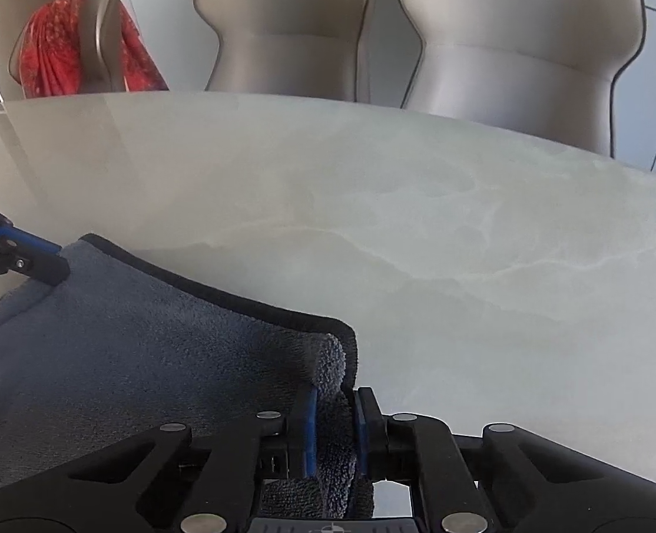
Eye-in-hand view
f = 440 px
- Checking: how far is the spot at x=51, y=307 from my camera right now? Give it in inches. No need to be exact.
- 9 inches, roughly.
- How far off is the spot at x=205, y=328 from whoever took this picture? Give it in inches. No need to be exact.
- The depth is 7 inches.
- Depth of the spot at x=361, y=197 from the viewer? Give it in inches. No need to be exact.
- Estimated at 10 inches.
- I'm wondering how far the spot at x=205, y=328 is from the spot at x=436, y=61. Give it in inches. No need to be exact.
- Close to 30 inches.
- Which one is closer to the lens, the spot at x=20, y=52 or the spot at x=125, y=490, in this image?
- It's the spot at x=125, y=490.
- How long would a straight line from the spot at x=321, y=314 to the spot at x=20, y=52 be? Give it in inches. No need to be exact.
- My estimate is 48 inches.
